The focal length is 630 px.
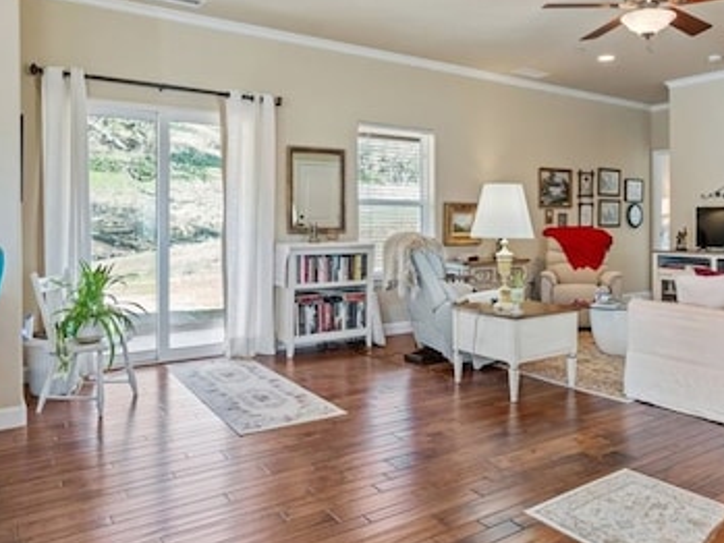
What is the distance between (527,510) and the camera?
8.25ft

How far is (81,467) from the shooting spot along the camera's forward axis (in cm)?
322

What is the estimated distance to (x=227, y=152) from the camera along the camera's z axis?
5.41m

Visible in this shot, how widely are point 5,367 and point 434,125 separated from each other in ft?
14.2

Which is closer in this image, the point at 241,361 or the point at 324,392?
the point at 324,392

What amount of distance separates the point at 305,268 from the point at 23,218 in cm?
207

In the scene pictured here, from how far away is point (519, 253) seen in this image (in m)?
7.17

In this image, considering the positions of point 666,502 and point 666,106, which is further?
point 666,106

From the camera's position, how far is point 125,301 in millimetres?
5212

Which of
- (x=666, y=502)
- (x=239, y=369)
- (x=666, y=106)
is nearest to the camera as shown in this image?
(x=666, y=502)

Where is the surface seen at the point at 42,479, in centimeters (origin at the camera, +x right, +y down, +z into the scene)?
(-139, 91, 309)

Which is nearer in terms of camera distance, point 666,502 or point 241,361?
point 666,502

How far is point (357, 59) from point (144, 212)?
241cm

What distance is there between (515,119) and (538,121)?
1.25ft

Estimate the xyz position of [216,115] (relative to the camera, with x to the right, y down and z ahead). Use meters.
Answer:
(-1.18, -1.32, 5.43)

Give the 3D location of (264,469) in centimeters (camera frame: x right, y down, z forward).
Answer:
(-43, 91, 309)

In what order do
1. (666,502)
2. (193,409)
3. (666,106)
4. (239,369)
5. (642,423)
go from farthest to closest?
1. (666,106)
2. (239,369)
3. (193,409)
4. (642,423)
5. (666,502)

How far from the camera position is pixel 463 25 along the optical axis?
520cm

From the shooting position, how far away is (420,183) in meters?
6.61

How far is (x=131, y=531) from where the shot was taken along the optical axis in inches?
101

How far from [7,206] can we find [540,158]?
5.53 metres

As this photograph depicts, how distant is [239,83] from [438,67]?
2.16 metres

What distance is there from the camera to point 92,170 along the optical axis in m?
5.03
